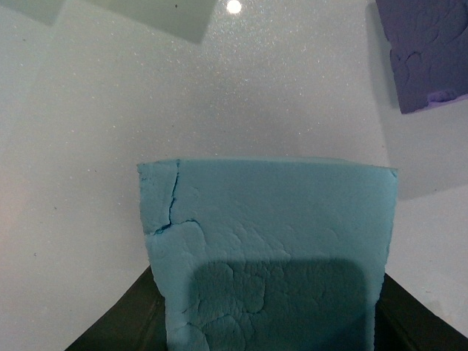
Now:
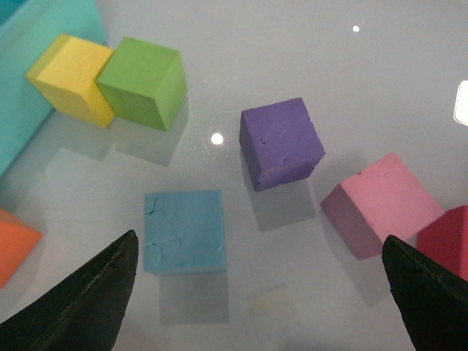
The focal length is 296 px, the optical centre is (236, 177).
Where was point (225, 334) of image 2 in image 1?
out of view
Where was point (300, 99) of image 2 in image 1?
out of view
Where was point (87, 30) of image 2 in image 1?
out of view
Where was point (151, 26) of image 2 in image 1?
out of view
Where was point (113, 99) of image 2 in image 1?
out of view
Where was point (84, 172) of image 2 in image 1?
out of view
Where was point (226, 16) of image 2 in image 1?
out of view
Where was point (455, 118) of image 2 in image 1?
out of view
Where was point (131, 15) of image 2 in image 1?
out of view
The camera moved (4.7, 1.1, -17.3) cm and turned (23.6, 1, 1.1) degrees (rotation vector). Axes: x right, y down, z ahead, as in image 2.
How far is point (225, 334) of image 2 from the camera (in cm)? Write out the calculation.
In image 1: out of view, so can't triangulate
Depth by eye ≈ 24.5 cm
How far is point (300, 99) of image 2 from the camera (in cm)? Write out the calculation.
In image 1: out of view, so can't triangulate
Depth by eye ≈ 25.9 cm
